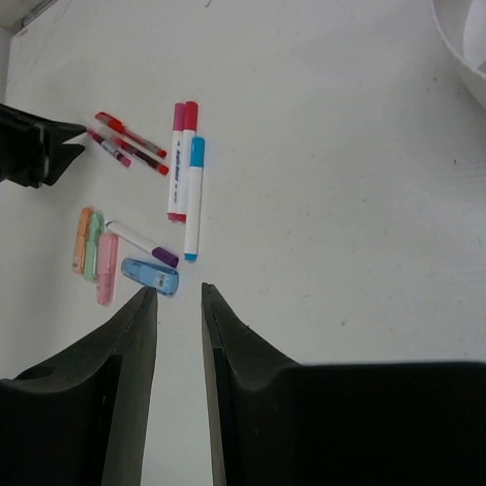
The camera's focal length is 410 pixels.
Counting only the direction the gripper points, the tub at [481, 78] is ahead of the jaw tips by 84 mm.
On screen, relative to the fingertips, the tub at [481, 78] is higher.
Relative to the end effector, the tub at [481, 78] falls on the right.
